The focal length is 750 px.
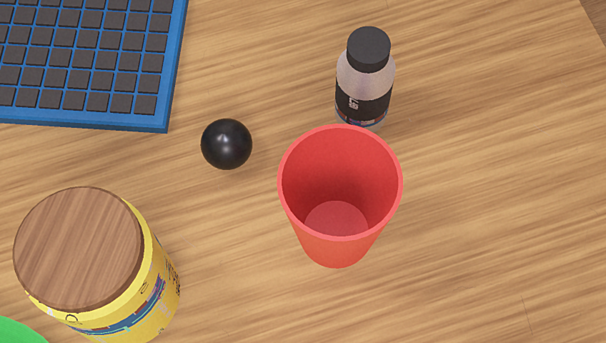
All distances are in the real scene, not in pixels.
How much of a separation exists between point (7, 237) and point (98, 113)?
0.116 m

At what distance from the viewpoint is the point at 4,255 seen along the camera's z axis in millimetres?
562

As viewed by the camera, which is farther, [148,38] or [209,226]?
[148,38]

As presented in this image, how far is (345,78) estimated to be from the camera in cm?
53.0

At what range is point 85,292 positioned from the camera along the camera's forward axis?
16.61 inches

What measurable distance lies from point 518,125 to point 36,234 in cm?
37.1

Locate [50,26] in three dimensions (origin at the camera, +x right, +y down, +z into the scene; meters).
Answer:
(-0.210, -0.121, 0.622)

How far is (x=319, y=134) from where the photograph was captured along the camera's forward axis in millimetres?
483

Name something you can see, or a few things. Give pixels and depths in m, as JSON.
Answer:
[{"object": "bottle", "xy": [364, 79], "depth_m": 0.522}, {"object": "cup", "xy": [339, 191], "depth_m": 0.557}]

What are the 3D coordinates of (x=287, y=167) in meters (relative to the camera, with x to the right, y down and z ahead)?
(-0.010, -0.003, 0.479)

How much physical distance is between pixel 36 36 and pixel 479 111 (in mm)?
366

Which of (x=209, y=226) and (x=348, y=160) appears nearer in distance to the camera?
(x=348, y=160)

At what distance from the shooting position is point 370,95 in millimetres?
534

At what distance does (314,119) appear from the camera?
1.973 ft

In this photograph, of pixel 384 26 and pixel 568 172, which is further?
pixel 384 26

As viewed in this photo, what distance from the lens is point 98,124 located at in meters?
0.590

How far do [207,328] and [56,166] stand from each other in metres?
0.179

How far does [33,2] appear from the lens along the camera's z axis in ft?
2.061
